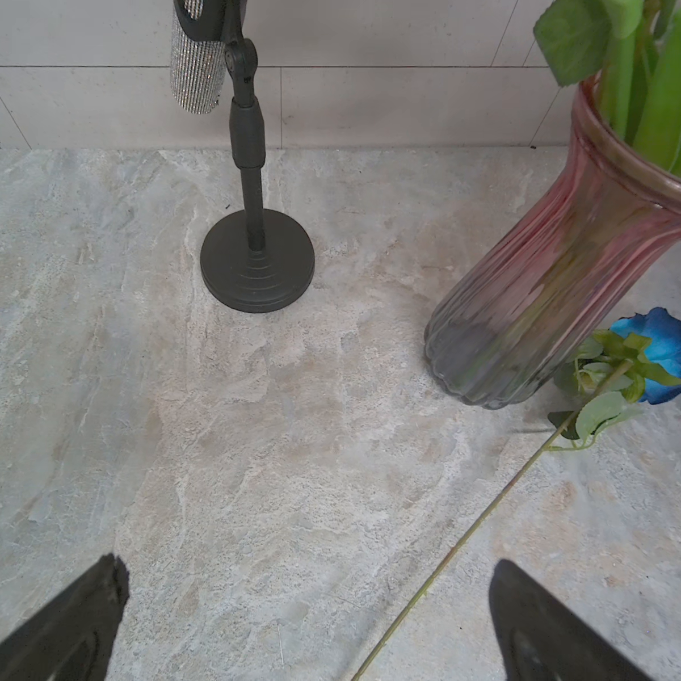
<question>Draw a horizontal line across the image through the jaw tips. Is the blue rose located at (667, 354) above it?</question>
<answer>Yes.</answer>
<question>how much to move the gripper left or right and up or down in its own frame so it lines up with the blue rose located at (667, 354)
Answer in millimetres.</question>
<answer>Right 286 millimetres, down 49 millimetres.</answer>
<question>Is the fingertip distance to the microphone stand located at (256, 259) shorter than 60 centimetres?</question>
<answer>Yes.</answer>
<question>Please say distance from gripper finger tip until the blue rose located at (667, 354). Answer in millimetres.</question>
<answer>357 millimetres.</answer>
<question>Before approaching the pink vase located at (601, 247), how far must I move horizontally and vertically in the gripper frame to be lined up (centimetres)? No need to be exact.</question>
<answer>Right 15 centimetres, up 5 centimetres.</answer>
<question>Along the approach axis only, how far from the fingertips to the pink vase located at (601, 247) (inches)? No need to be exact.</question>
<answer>5 inches.</answer>
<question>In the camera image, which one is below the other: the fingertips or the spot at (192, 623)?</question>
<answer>The spot at (192, 623).</answer>
